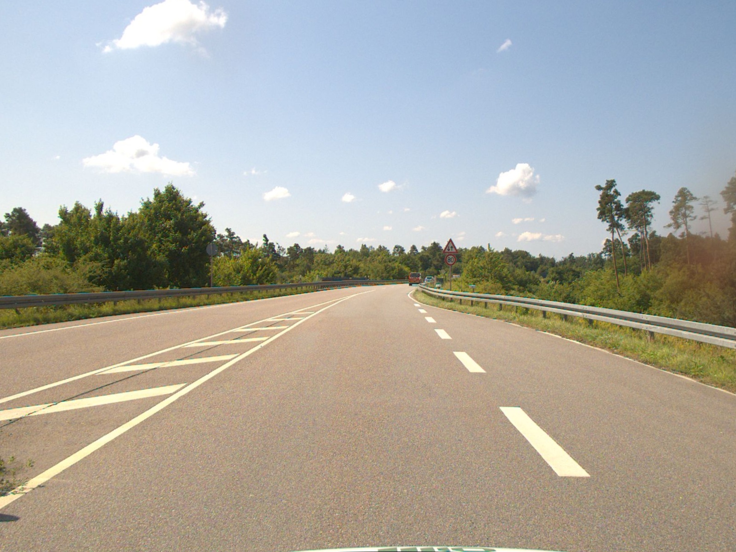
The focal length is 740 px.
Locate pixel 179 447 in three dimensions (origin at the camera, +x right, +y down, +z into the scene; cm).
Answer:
(-163, 141, 649)

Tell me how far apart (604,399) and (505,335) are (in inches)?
384

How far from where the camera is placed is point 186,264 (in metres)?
42.9

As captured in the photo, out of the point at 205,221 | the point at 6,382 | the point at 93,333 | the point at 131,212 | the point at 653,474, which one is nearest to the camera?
the point at 653,474

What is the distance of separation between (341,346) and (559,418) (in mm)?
8180

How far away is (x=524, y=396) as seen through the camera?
9357 millimetres

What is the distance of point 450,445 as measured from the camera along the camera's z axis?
6641 mm

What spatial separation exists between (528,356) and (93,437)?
898cm

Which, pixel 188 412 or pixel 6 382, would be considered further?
pixel 6 382

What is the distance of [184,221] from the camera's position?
43208 mm

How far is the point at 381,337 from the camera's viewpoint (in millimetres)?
17701

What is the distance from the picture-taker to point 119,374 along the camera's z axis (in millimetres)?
11071

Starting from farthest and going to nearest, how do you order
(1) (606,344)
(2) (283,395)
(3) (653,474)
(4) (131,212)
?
(4) (131,212) → (1) (606,344) → (2) (283,395) → (3) (653,474)

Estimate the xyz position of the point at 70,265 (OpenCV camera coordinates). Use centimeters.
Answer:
(-1524, -54, 3871)

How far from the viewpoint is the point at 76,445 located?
21.7 feet

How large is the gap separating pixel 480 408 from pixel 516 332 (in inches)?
448

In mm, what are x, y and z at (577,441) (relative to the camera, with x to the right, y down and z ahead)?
(1938, 1462, 6807)

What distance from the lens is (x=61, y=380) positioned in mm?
10402

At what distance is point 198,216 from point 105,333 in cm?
2861

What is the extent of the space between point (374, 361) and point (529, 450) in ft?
21.4

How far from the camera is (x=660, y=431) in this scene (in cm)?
733

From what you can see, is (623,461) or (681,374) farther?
(681,374)

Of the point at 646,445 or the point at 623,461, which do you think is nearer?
the point at 623,461
